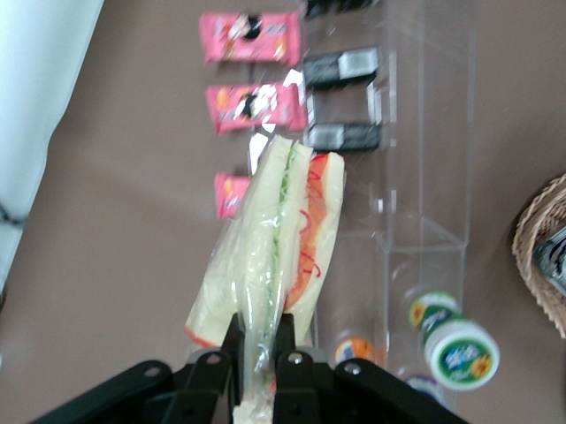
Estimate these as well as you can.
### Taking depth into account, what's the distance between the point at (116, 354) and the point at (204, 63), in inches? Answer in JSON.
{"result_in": 20.1}

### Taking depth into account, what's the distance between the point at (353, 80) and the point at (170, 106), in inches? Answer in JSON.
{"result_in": 11.2}

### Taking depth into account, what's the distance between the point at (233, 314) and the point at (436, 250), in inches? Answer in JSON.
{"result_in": 13.0}

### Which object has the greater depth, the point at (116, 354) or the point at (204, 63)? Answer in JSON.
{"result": "point at (116, 354)"}

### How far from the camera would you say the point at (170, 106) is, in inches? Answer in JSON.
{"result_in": 19.4}

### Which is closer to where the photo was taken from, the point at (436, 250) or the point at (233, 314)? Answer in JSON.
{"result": "point at (233, 314)"}

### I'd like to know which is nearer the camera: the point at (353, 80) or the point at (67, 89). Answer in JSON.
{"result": "point at (353, 80)"}

